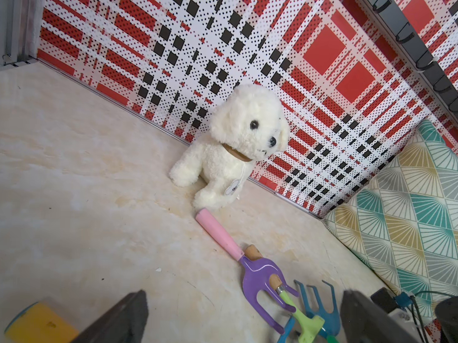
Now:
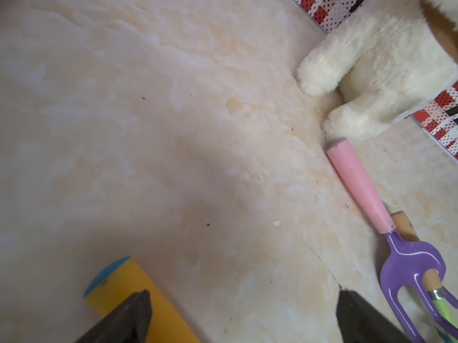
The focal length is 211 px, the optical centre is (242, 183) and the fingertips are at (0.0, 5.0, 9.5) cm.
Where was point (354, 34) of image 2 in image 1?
[195, 152]
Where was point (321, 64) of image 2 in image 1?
[183, 168]
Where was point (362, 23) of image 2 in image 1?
[197, 147]
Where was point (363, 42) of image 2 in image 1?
[200, 155]
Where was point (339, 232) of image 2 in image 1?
[210, 267]
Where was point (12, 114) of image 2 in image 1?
out of view
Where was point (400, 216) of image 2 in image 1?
[251, 247]
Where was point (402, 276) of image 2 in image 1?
[257, 285]
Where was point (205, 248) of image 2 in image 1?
[100, 294]
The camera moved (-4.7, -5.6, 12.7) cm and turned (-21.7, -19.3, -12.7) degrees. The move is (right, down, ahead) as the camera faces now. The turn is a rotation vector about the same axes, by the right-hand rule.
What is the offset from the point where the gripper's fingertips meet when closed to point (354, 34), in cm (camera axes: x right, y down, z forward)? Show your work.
Match in image 1: (195, 152)
Lens distortion: small
Without the rotation = (195, 152) rotated by (21.7, 19.3, 12.7) degrees = (285, 59)
Shift in x = 285 − 354 = -69 px
Pixels from centre = 285 − 242 = 43 px
Depth = (focal length × move right − pixels from centre × move ahead) ÷ shift = (211 × (-4.7) − 43 × 12.7) ÷ (-69) = (-991.7 − 546.1) ÷ (-69) = -1537.8 ÷ (-69) = 22.3 cm
Right of the camera ≈ 11.9 cm
Down from the camera ≈ -14.9 cm
From the fingertips = (right, down, depth) − fingertips = (11.9, -14.9, 22.3) − (0.0, 5.0, 9.5) = (11.9, -19.9, 12.8) cm
If I closed now, would that point be between the fingertips? no
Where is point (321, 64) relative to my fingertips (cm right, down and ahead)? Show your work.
Match in image 1: (183, 168)
Lens distortion: small
Without the rotation = (183, 168) rotated by (21.7, 19.3, 12.7) degrees = (268, 77)
Shift in x = 268 − 321 = -53 px
Pixels from centre = 268 − 242 = 26 px
Depth = (focal length × move right − pixels from centre × move ahead) ÷ shift = (211 × (-4.7) − 26 × 12.7) ÷ (-53) = (-991.7 − 330.2) ÷ (-53) = -1321.9 ÷ (-53) = 24.9 cm
Right of the camera ≈ 9.3 cm
Down from the camera ≈ -13.2 cm
From the fingertips = (right, down, depth) − fingertips = (9.3, -13.2, 24.9) − (0.0, 5.0, 9.5) = (9.3, -18.2, 15.4) cm
If I closed now, would that point be between the fingertips? no
